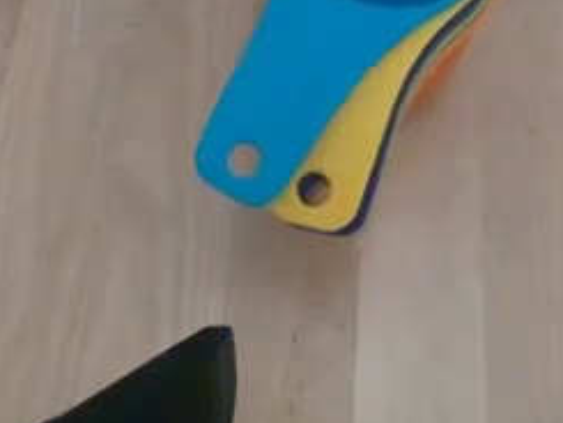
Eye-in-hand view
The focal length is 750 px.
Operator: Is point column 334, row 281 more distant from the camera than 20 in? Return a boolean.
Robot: false
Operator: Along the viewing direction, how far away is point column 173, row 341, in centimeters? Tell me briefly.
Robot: The depth of point column 173, row 341 is 25.4 cm.
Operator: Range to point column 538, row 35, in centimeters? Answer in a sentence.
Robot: Measured from the camera, point column 538, row 35 is 30.4 cm away.
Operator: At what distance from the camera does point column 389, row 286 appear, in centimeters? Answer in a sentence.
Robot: From the viewpoint of this photo, point column 389, row 286 is 26.3 cm away.
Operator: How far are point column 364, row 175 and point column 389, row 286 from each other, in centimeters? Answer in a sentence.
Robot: The actual distance between point column 364, row 175 and point column 389, row 286 is close to 5.8 cm.
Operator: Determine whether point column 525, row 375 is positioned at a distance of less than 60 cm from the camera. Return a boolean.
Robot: true
